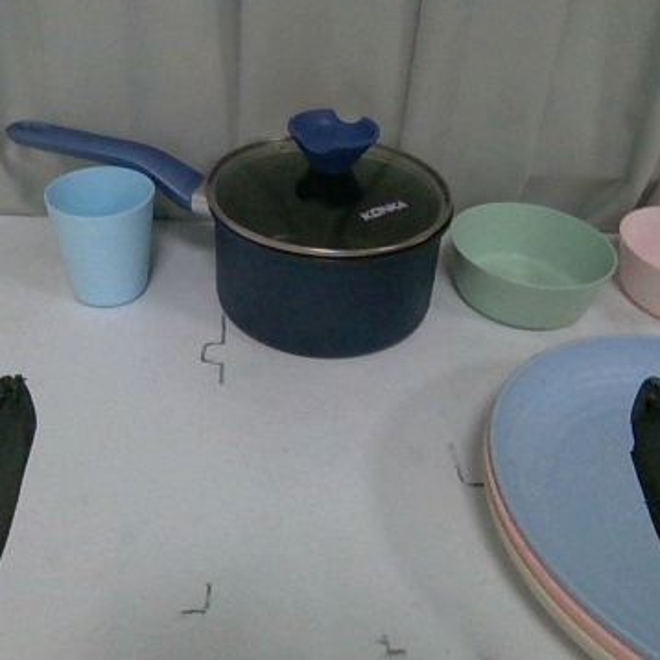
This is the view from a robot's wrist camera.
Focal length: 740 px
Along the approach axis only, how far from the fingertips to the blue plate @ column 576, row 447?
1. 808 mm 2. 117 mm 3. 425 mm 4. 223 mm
4

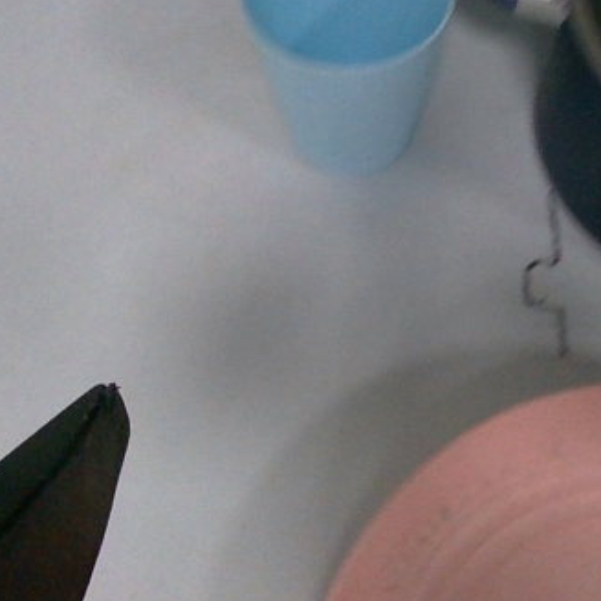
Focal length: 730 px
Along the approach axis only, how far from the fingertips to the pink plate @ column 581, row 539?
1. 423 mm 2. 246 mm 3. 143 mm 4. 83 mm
4

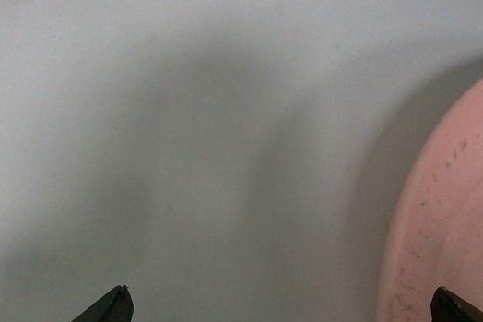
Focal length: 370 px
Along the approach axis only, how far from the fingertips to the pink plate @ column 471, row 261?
18 mm

